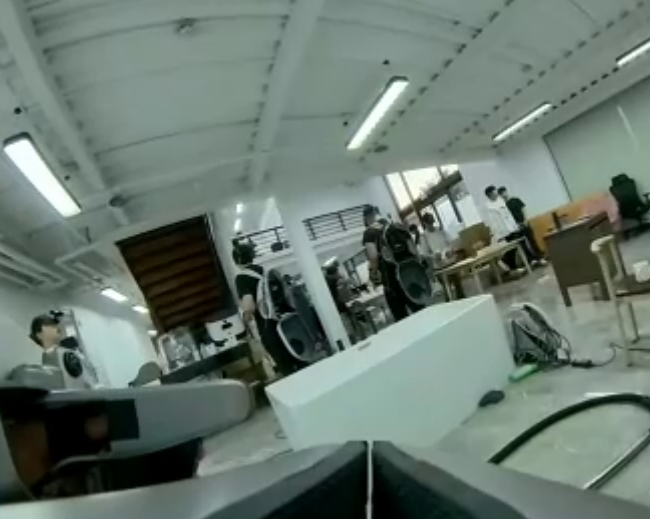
- Would the hose @ (606, 397) be more than 0.5 m from the camera in this shot?
- yes
- Would the point at (612, 343) be more than 2.8 m from the camera in this shot?
- no
- Would the point at (299, 35) be more than 4 m from the camera in this shot?
- no
